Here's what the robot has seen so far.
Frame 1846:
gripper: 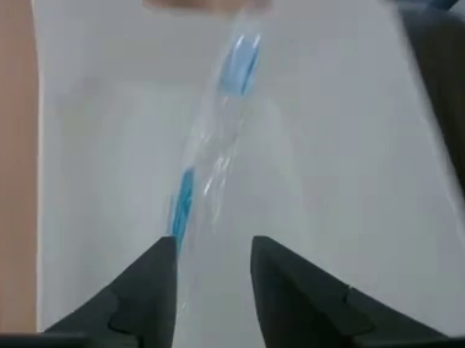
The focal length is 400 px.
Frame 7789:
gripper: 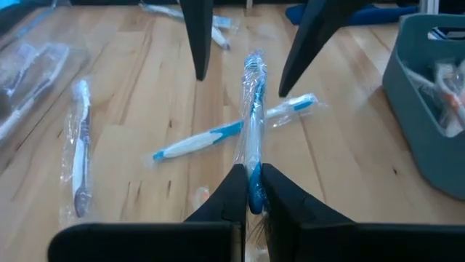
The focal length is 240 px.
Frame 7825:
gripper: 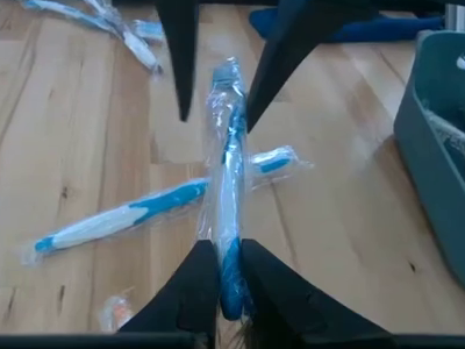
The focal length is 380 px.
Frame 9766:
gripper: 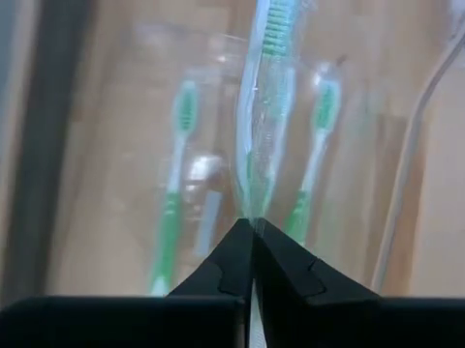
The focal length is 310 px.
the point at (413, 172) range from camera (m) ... 0.20
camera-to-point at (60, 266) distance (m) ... 0.20
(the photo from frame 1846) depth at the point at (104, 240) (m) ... 0.18
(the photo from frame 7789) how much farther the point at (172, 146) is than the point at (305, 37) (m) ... 0.10
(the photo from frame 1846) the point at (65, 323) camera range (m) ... 0.06
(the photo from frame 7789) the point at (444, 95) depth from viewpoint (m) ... 0.25
